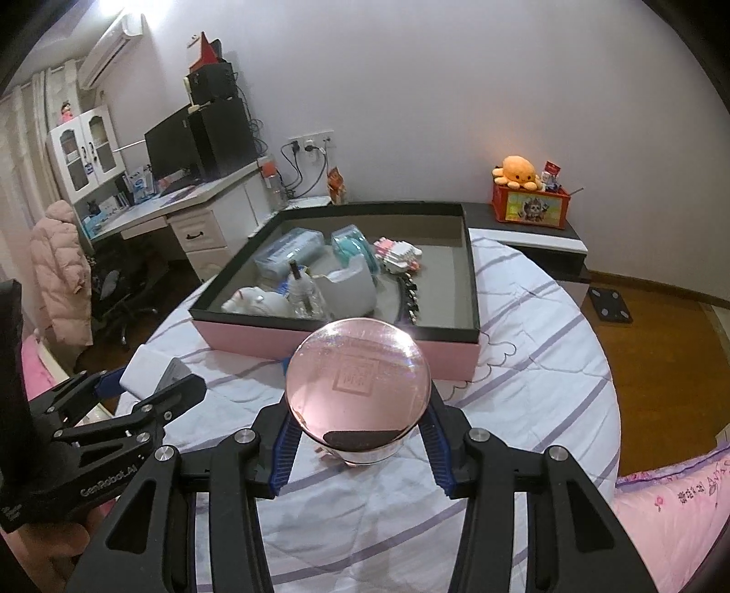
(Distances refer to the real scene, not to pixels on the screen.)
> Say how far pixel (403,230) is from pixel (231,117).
About 119 cm.
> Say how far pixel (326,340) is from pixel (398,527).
About 14 cm.
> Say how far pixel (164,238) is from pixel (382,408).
About 259 cm.
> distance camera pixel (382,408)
About 8 cm.
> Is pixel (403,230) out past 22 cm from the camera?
Yes.
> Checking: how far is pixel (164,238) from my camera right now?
About 193 cm.
